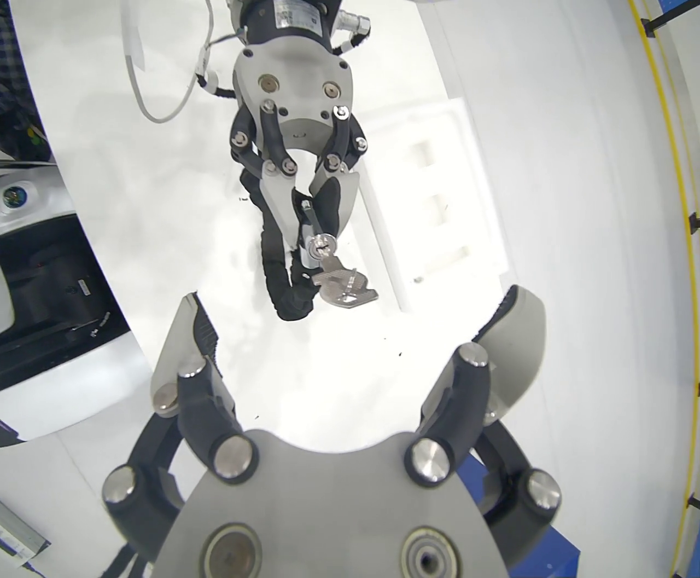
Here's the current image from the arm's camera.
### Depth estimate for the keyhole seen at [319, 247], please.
16.3 centimetres

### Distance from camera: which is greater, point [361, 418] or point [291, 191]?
Point [361, 418]

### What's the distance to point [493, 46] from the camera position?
113.2 centimetres

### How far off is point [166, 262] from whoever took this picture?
36.1 centimetres

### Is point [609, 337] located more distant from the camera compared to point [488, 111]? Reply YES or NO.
YES

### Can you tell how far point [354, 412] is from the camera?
44.7 centimetres

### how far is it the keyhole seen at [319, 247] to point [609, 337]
214.5 centimetres

